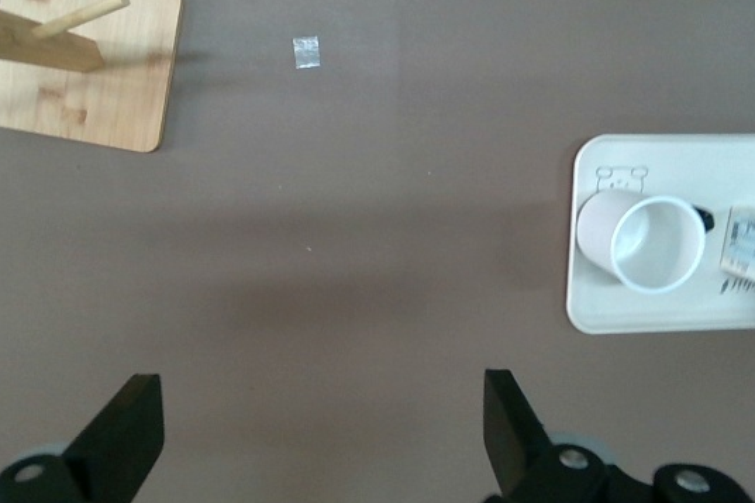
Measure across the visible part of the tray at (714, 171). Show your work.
Physical size ≈ 22.2 cm
Opposite edges: (685, 136), (687, 331)
Apparent size = √((687 - 685)² + (331 - 136)²) = 195 px
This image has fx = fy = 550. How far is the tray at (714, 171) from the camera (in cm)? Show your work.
Depth = focal length × physical size / apparent size = 550 × 22.2 / 195 = 62.6 cm
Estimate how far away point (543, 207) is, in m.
0.588
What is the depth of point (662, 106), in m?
0.588
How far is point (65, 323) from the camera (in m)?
0.551
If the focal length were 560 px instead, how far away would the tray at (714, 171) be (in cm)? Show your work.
Depth = focal length × physical size / apparent size = 560 × 22.2 / 195 = 63.8 cm
